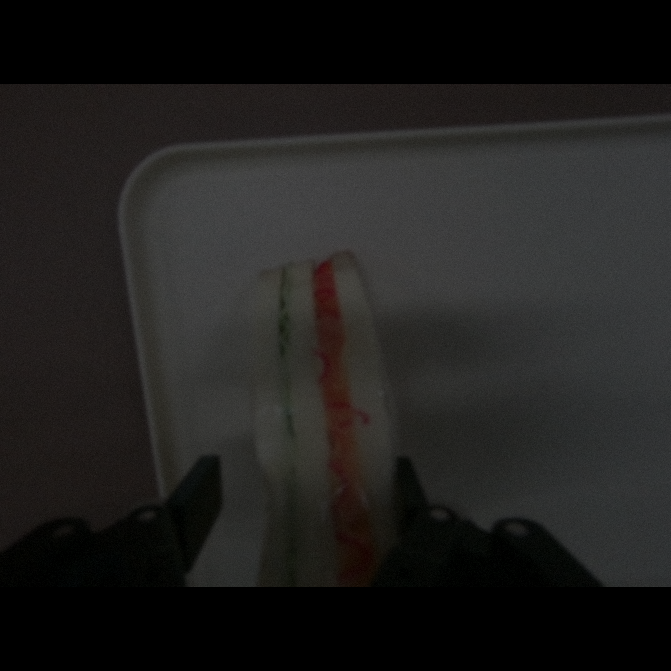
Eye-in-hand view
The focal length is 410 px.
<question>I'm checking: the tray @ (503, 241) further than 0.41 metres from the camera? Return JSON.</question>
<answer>{"answer": false}</answer>
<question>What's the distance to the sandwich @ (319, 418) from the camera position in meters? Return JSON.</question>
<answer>{"answer_m": 0.141}</answer>
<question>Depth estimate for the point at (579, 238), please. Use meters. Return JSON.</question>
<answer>{"answer_m": 0.203}</answer>
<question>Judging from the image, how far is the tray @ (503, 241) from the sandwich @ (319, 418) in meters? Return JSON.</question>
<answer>{"answer_m": 0.133}</answer>
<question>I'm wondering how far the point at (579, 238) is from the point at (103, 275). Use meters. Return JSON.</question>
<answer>{"answer_m": 0.240}</answer>
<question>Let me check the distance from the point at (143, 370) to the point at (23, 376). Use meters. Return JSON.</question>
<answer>{"answer_m": 0.070}</answer>
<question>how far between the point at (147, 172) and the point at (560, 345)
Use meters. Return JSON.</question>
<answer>{"answer_m": 0.221}</answer>
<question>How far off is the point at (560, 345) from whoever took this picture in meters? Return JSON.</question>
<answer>{"answer_m": 0.212}</answer>
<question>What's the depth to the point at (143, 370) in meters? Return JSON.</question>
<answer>{"answer_m": 0.197}</answer>
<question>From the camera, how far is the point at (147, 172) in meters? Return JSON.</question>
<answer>{"answer_m": 0.185}</answer>
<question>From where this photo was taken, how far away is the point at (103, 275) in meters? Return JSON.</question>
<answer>{"answer_m": 0.203}</answer>
